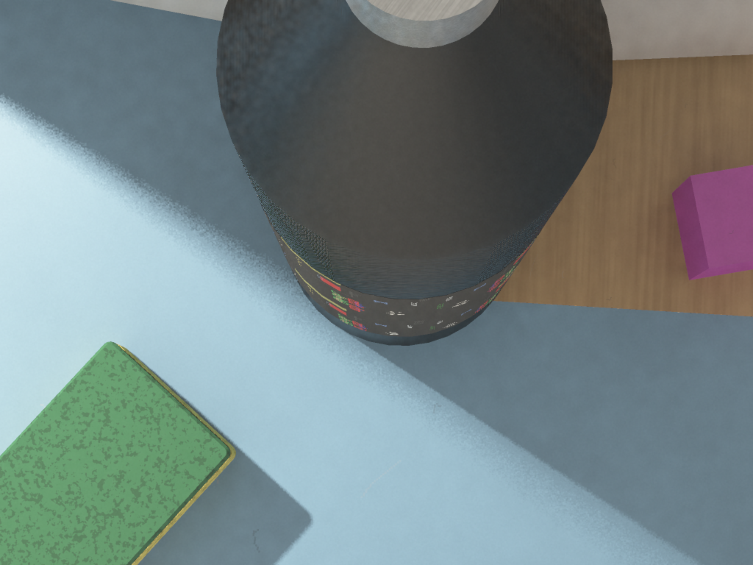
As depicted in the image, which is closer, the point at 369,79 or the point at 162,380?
the point at 369,79

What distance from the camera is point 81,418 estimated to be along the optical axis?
20.47 inches

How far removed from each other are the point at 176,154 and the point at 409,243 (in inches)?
10.32

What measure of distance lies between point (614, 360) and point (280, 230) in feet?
0.69

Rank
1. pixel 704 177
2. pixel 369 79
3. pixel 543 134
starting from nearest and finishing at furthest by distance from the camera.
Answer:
pixel 369 79, pixel 543 134, pixel 704 177

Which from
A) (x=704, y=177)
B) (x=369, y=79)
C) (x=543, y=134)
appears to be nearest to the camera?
(x=369, y=79)

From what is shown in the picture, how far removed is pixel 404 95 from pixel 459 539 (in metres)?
0.30

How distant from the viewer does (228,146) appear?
0.56 m

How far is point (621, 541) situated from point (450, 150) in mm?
289

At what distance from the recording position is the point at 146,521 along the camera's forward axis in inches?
20.29

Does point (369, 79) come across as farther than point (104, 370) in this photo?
No

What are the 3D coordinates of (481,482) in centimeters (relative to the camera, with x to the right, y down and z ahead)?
(3.9, 7.4, 54.3)

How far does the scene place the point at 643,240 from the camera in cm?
55.3

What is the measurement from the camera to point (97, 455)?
20.41 inches

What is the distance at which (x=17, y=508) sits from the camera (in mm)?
516

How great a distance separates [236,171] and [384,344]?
0.286 ft

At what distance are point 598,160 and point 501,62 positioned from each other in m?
0.29

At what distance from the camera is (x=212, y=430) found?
20.90 inches

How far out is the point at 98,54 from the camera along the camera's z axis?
0.56 metres

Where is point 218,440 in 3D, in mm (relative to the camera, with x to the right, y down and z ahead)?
(-56, 56, 519)

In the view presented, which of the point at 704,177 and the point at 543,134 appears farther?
the point at 704,177

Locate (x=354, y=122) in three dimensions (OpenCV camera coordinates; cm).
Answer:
(-0.4, -3.1, 28.6)

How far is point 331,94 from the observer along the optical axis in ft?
0.93
